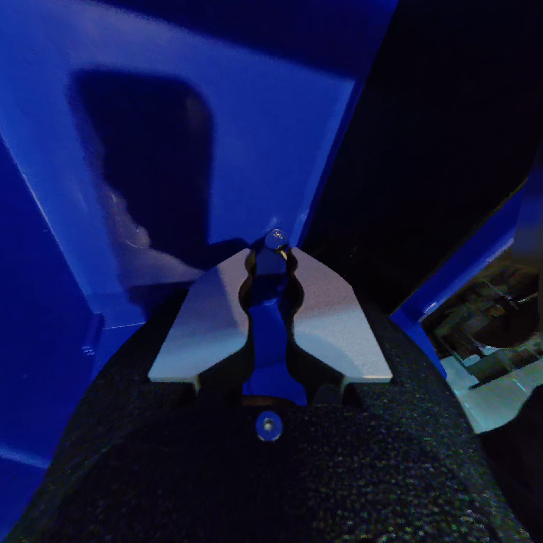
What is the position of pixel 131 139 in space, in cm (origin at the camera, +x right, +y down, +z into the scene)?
(-5.6, -5.2, 9.0)

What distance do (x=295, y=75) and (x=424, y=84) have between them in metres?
0.048

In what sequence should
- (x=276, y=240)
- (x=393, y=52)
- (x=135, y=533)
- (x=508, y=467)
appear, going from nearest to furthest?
(x=135, y=533), (x=393, y=52), (x=276, y=240), (x=508, y=467)

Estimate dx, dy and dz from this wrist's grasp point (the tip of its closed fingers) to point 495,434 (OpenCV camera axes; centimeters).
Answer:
(20.9, 16.1, 6.8)

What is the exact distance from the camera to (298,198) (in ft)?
0.446

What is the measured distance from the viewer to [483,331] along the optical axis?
1.775 metres

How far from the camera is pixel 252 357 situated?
8.0cm

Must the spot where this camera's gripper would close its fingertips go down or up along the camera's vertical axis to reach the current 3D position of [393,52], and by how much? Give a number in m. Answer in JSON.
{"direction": "up", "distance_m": 0.072}

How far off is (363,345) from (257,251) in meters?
0.098

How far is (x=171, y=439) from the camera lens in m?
0.047

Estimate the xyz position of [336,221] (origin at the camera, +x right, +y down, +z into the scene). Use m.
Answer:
(0.035, -0.027, 0.122)

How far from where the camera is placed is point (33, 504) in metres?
0.042

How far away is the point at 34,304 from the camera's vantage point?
9.2cm

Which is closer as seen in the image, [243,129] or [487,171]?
[487,171]

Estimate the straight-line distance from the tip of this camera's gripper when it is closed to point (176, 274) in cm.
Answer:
6.2

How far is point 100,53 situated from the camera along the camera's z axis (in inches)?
2.83

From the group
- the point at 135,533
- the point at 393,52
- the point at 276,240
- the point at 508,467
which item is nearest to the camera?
the point at 135,533

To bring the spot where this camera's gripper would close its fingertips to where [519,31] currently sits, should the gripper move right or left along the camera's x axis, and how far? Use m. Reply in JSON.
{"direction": "right", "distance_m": 0.059}

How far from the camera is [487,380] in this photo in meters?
2.469

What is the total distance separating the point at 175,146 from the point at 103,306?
11.1 cm

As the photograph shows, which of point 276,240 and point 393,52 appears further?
point 276,240

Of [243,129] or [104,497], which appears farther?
[243,129]

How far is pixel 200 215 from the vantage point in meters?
0.123

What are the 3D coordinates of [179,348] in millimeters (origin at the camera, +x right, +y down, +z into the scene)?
(-29, 24, 71)

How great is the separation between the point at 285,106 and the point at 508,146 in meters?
0.079

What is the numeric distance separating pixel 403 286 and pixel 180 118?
0.359 feet

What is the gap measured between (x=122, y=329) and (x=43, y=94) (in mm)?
136
